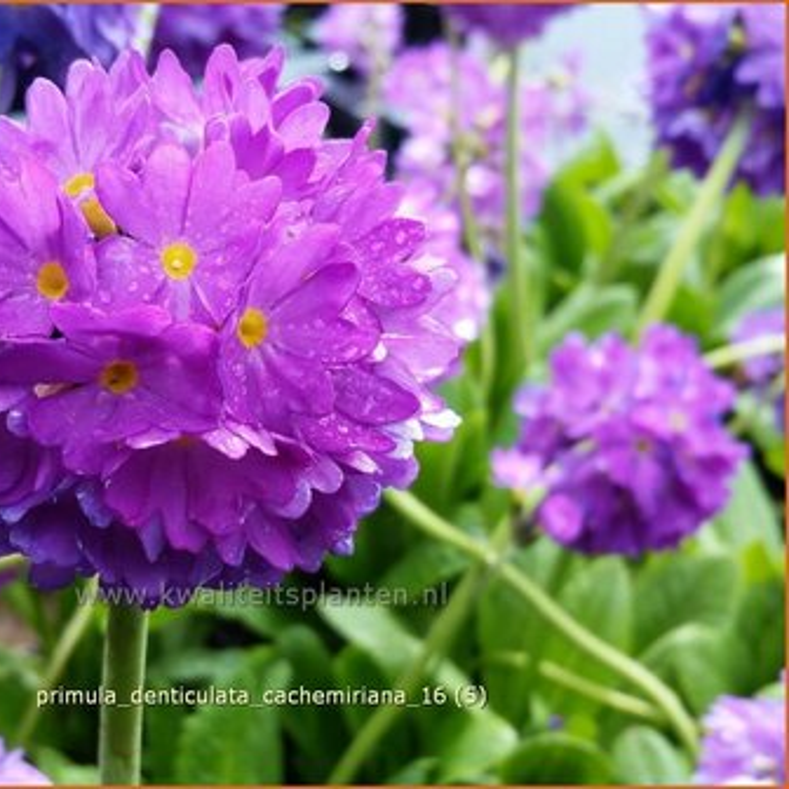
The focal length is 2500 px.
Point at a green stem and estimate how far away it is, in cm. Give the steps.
Position in the image: (515, 214)
Edge pixels: (510, 48), (524, 365)
Size in pixels = sqrt((524 - 510)^2 + (365 - 48)^2) = 317 px
Real size ≈ 7.0 cm
Distance = focal length * real size / size in pixels = 2500 * 7.0 / 317 = 55.2 cm
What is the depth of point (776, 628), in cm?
49.3
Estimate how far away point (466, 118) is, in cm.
59.4
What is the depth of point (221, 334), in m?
0.28
